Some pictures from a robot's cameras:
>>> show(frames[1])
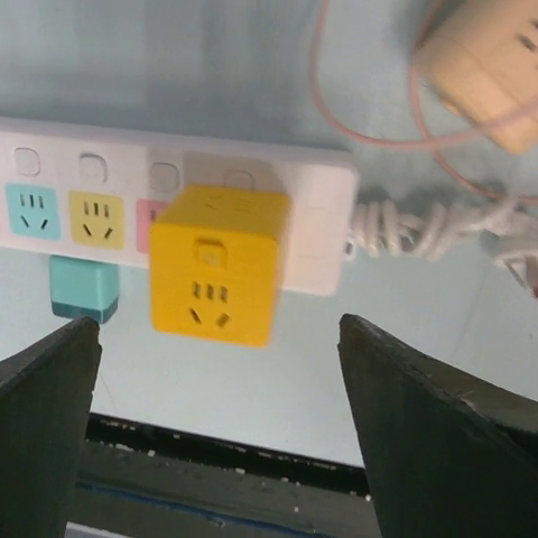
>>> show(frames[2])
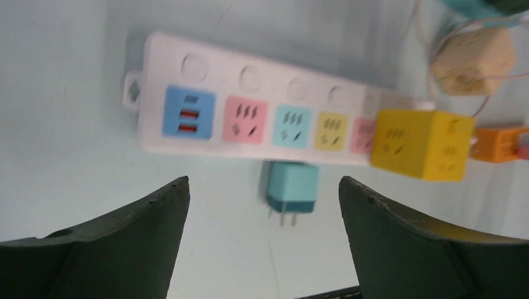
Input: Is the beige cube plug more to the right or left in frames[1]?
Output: right
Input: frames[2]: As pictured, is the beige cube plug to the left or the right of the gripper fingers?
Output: right
